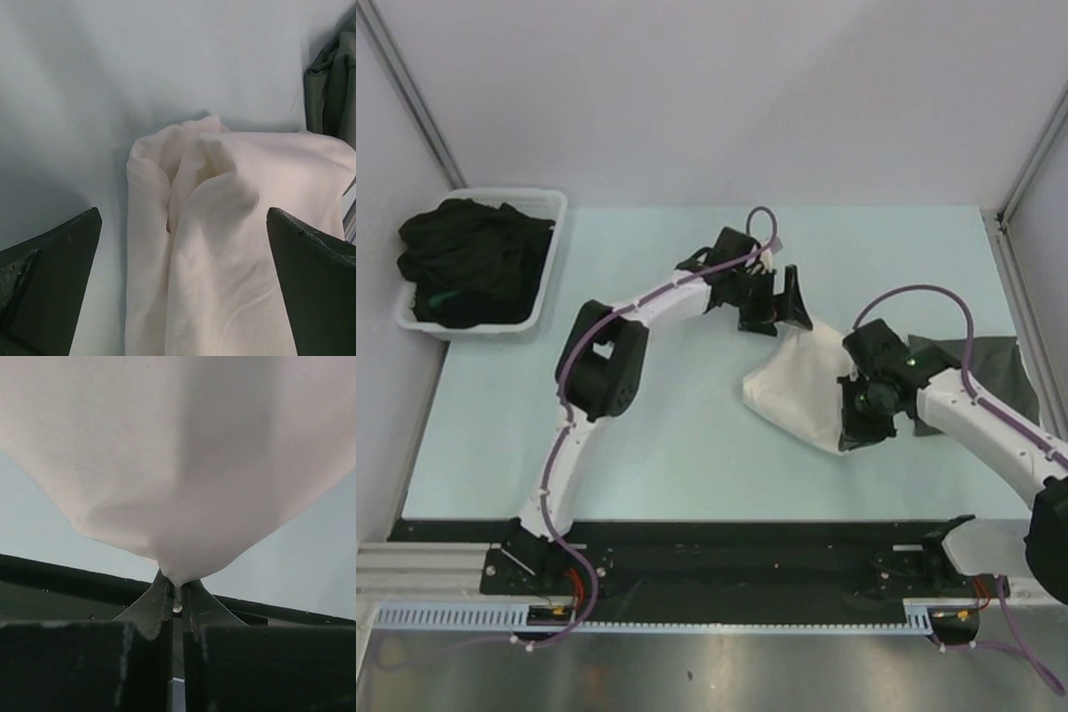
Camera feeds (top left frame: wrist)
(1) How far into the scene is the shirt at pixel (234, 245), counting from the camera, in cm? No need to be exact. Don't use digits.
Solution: Sixteen centimetres
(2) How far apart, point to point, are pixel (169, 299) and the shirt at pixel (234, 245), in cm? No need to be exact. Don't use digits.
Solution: Five centimetres
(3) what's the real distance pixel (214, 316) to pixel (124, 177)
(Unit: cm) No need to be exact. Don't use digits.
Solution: Nine centimetres
